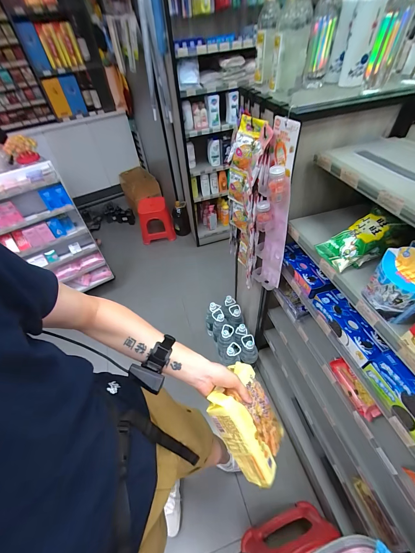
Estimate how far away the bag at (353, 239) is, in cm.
60.2
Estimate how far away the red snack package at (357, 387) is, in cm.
68.0
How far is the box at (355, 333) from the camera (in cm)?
65.2
